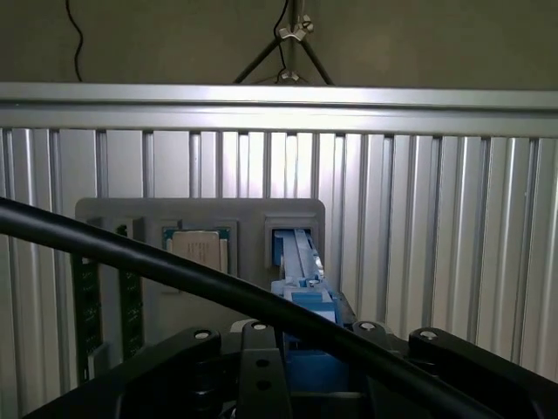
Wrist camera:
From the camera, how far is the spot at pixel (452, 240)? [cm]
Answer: The spot at pixel (452, 240) lies at roughly 29.0cm from the camera.
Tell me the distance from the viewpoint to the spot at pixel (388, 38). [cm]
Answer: From the lens, the spot at pixel (388, 38) is about 110.4cm away.
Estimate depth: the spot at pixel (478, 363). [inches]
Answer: The spot at pixel (478, 363) sits 3.5in from the camera.
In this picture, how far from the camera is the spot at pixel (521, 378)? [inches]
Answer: The spot at pixel (521, 378) lies at roughly 3.2in from the camera.
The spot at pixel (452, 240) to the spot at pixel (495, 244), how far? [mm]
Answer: The vector from the spot at pixel (452, 240) to the spot at pixel (495, 244) has a length of 37mm.
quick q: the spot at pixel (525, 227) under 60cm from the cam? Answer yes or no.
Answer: Yes.
